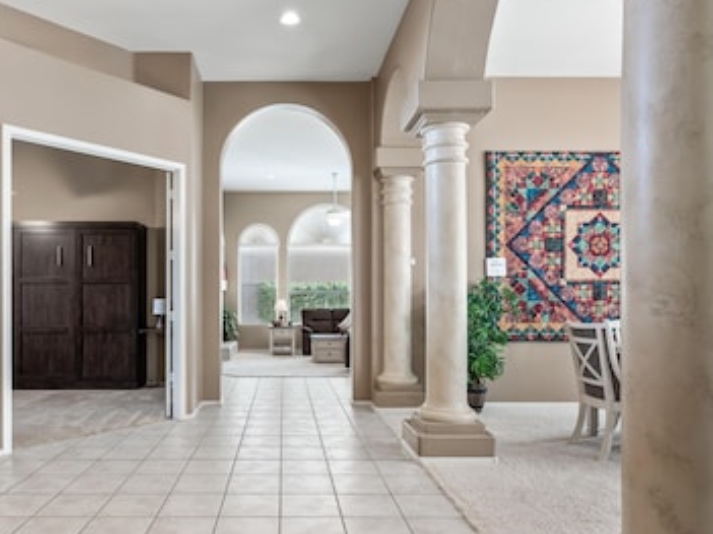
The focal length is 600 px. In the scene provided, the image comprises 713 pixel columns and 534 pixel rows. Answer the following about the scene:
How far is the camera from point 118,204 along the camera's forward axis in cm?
773

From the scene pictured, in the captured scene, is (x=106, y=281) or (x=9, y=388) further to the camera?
(x=106, y=281)

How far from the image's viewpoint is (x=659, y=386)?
1818 mm

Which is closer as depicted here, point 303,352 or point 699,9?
point 699,9

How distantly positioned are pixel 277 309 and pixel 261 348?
3.38 ft

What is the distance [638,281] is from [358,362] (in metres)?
5.02

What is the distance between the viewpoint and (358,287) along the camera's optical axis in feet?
22.3

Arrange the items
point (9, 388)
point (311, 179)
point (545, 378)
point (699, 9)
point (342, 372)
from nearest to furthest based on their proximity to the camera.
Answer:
point (699, 9)
point (9, 388)
point (545, 378)
point (342, 372)
point (311, 179)

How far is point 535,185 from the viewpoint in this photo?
23.3 feet

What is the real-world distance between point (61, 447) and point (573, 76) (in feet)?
21.4

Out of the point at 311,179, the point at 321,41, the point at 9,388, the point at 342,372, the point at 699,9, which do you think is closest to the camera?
the point at 699,9

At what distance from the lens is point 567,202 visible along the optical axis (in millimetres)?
7156

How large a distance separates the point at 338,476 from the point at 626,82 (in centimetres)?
293

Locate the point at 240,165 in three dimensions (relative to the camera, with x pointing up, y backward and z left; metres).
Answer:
(1.81, -10.74, 2.12)

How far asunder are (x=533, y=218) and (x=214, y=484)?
15.9ft

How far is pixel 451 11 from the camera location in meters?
4.18

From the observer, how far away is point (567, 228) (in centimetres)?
714

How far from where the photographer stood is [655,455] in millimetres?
1812

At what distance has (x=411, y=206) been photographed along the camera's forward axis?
6792 millimetres

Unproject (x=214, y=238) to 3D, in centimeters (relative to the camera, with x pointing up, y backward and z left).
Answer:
(31, -655, 160)

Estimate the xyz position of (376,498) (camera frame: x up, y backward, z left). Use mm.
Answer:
(-1383, -3522, -110)

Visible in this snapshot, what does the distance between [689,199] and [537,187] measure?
546 centimetres

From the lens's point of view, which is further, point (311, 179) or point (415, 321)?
point (311, 179)
